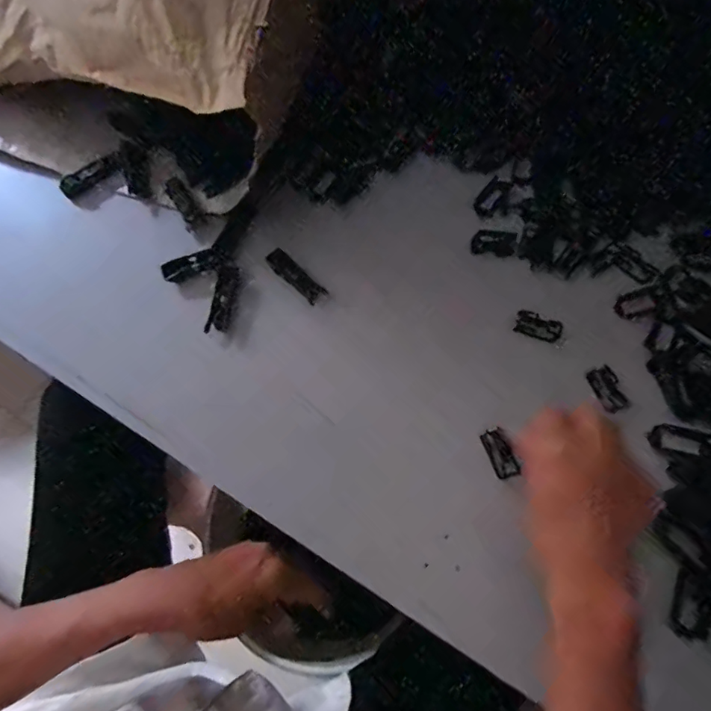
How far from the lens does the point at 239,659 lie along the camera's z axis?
49.0 cm

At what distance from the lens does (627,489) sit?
395mm

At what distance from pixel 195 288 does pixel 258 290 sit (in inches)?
2.26

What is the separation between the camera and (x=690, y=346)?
0.422 m

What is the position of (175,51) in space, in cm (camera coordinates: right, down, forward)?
(-13.0, -21.9, 35.6)

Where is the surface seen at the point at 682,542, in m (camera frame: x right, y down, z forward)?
(0.255, 0.146, 0.385)

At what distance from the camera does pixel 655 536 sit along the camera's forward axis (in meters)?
0.385

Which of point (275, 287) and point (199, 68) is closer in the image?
point (199, 68)

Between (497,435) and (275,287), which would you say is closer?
(497,435)

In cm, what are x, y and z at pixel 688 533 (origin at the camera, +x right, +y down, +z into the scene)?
(26.2, 14.0, 38.8)

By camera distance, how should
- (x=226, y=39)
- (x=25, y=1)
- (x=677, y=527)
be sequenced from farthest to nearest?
1. (x=25, y=1)
2. (x=677, y=527)
3. (x=226, y=39)

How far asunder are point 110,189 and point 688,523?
2.000ft

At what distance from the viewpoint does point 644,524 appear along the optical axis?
0.387 metres

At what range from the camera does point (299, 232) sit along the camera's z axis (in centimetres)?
47.0

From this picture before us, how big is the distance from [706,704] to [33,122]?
74.4cm

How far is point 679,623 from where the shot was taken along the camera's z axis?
353mm

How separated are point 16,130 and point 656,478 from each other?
687mm

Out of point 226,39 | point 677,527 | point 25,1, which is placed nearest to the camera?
point 226,39

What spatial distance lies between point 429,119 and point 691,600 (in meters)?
0.447

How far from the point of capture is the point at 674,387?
1.395 feet

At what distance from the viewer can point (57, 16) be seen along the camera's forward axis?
43.8 cm

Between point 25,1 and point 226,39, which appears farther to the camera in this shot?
point 25,1

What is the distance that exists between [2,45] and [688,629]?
799mm
